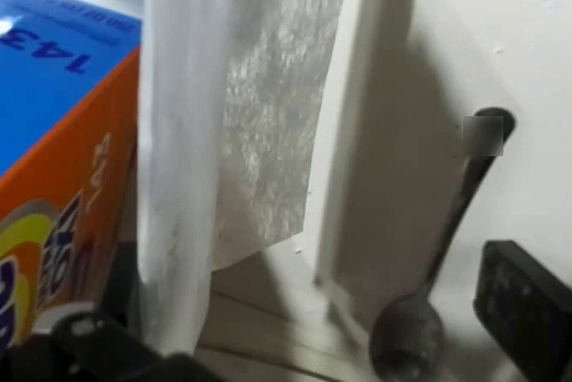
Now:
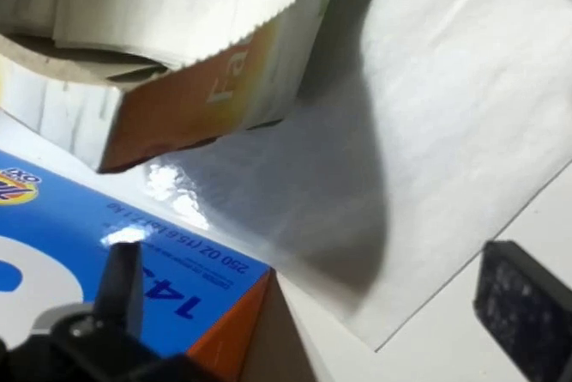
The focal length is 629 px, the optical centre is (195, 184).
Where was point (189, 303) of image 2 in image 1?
[78, 60]
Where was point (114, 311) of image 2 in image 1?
on the gripper
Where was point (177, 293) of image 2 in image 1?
[65, 52]
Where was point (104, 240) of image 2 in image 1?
out of view
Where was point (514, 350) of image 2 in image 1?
on the gripper
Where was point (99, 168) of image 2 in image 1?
out of view
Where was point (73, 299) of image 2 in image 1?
out of view
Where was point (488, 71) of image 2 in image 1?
out of view
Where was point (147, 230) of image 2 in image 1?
out of view
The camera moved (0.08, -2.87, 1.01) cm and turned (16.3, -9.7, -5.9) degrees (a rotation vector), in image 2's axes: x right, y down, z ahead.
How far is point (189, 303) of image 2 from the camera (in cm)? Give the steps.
In image 1: (78, 60)
Lens distortion: small
Corrected for the turn = (78, 60) rotated by (-16.3, 9.7, 5.9) degrees = (191, 236)
Parallax in y = 236 − 303 = -67 px
Pixels from centre = 236 − 184 = 52 px
Depth = (focal length × move down − pixels from centre × move ahead) ÷ parallax = (629 × (-2.87) − 52 × 1.01) ÷ (-67) = (-1805.23 − 52.52) ÷ (-67) = -1857.75 ÷ (-67) = 27.7 cm
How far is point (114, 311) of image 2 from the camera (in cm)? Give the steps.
In image 1: it moves with the camera, so can't triangulate
Depth ≈ 12.5 cm
